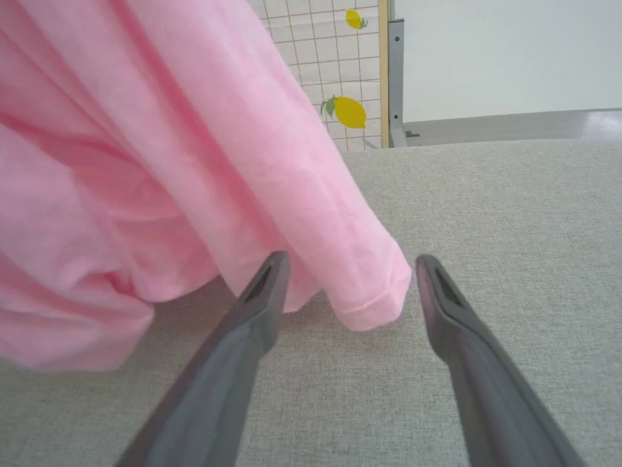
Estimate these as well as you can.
Query: For this image, determine the depth of the garment at (368, 299). Give it in m. Tell me briefly.
Result: It's about 0.161 metres away.
Query: Give me the depth of the spot at pixel (512, 291). Give it in m. Tell me briefly.
Result: Depth: 0.206 metres.
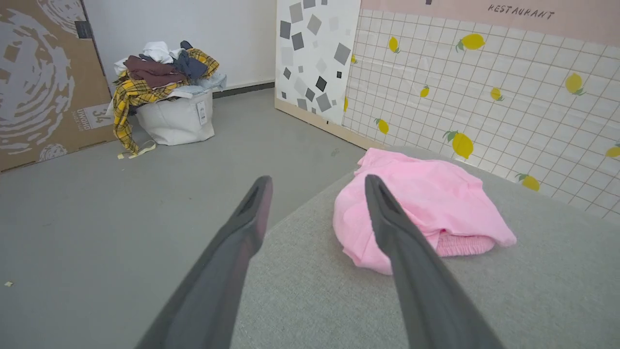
Query: For this image, determine the depth of the white panel at (315, 53). Give it in m. Tell me briefly.
Result: It's about 1.238 metres away.
Query: Give me the depth of the yellow plaid cloth at (127, 100). Give it in m. Tell me briefly.
Result: Depth: 0.949 metres.
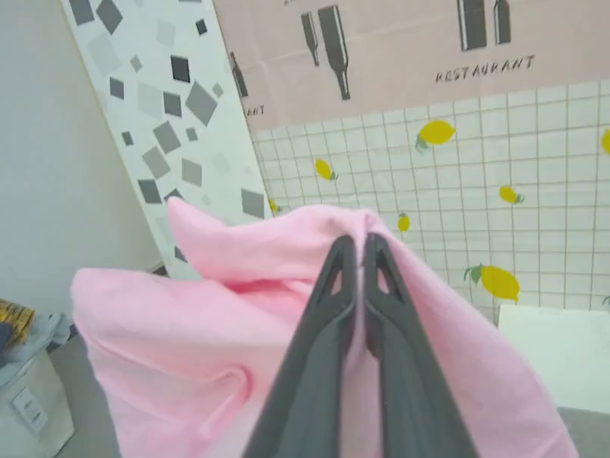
Query: For this image, determine the depth of the spot at pixel (497, 9). Give it in m. Tell me briefly.
Result: It's about 0.610 metres away.
Query: Give me the depth of the spot at pixel (109, 55). Give it in m. Tell me briefly.
Result: Depth: 1.064 metres.
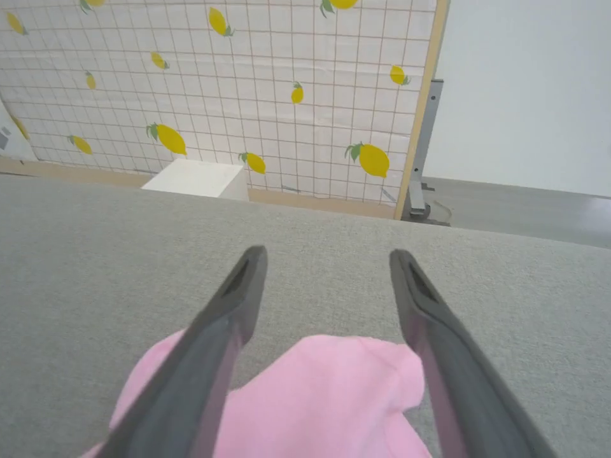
Query: For this image, determine the depth of the lemon-patterned tiled panel at (195, 83). Give it in m. Tell me briefly.
Result: It's about 0.814 metres away.
Query: Give me the depth of the spot at pixel (189, 239). Give it in m. Tell me briefly.
Result: Depth: 0.332 metres.
